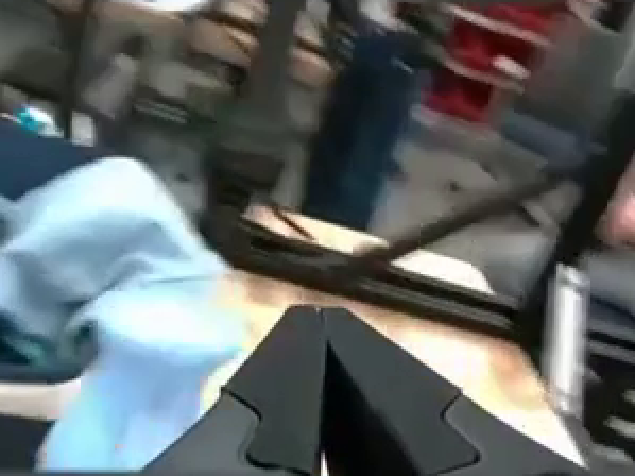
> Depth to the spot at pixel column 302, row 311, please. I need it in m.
0.102 metres
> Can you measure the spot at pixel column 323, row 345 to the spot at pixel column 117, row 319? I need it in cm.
14.5 centimetres
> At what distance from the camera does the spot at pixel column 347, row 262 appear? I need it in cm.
76.2 centimetres
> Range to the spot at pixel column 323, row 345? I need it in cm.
8.9 centimetres
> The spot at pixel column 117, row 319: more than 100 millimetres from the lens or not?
yes
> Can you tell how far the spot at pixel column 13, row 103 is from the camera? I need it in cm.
210.9 centimetres
